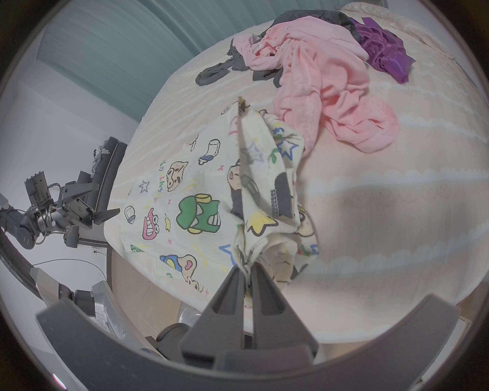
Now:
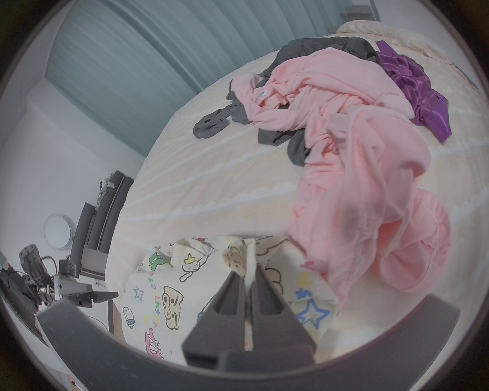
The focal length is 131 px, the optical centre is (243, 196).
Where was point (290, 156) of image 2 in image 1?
[275, 83]
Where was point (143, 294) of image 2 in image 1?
[149, 183]
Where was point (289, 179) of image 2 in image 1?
[272, 95]
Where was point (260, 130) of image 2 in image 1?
[254, 71]
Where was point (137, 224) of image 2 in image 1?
[140, 163]
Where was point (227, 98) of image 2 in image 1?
[228, 53]
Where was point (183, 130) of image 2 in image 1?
[184, 84]
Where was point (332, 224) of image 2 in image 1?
[289, 87]
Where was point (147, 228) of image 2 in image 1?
[151, 160]
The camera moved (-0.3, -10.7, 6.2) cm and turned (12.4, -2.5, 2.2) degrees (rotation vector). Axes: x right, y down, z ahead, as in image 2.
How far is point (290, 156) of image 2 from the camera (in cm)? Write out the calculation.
Match in image 1: (275, 83)
Lens distortion: too large to triangulate
Depth ≈ 16.4 cm
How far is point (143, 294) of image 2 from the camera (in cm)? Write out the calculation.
Match in image 1: (149, 183)
Lens distortion: too large to triangulate
Depth ≈ 12.3 cm
